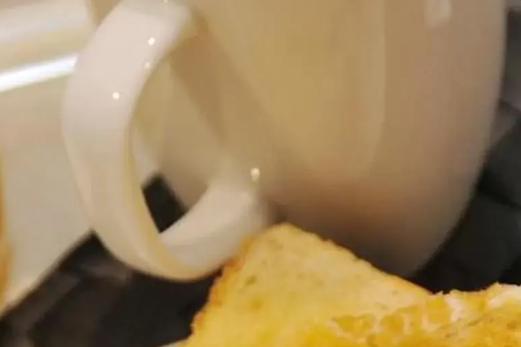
(1) Give me the depth of the white ceramic mug.
Solution: That's 49.0cm.
(2) How far is the mug handle at (115, 154) away from the surface at (232, 149)?
Solution: 3.4cm
(3) If I'm looking through this camera, how far away is the mug handle at (115, 154)?
Solution: The mug handle at (115, 154) sits about 49.5cm away.
(4) i need the depth for the surface at (232, 149)
Solution: About 52.1cm.
(5) distance from camera to the surface at (248, 318)?
Solution: 51.7cm, roughly.
(6) Straight-line distance, the white ceramic mug at (293, 15) to the surface at (47, 335)?
Solution: ~10.6cm
(7) What distance is the surface at (47, 335) from the camera at?
Solution: 56.9cm.
(8) distance camera the surface at (230, 71)
Solution: 50.3cm from the camera.
